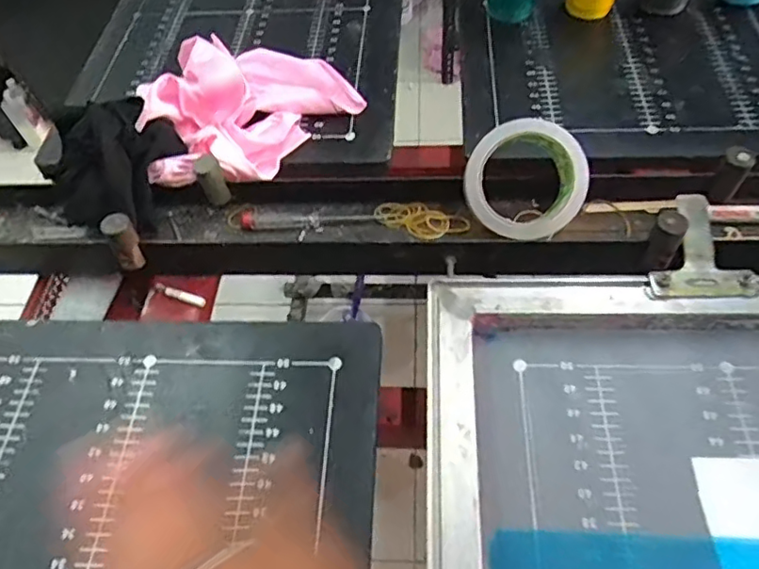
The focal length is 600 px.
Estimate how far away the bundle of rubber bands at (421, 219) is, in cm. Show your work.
Endpoints: (379, 205), (463, 233)
True size ≈ 8.4 cm
Size in the image = √((463 − 379)² + (233 − 205)²) = 89 px
Distance from the camera = focal length × true size ÷ size in the image = 600 × 8.4 ÷ 89 = 56.6 cm
